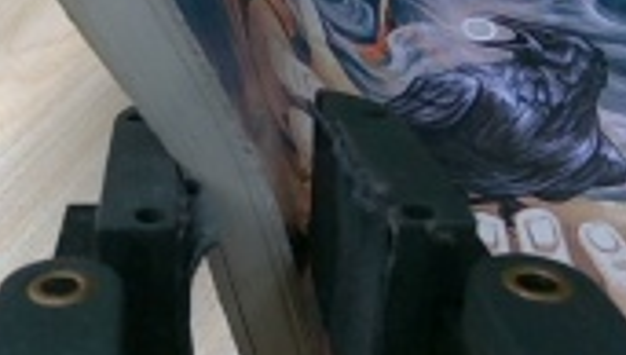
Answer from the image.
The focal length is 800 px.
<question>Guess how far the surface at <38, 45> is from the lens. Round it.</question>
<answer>0.22 meters</answer>
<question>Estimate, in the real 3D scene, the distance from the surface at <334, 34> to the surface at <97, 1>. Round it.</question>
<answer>0.12 meters</answer>
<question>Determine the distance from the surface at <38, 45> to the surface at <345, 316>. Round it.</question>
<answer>0.16 meters</answer>
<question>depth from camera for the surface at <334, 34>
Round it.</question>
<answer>0.19 meters</answer>
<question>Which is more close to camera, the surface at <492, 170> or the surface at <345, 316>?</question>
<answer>the surface at <345, 316></answer>
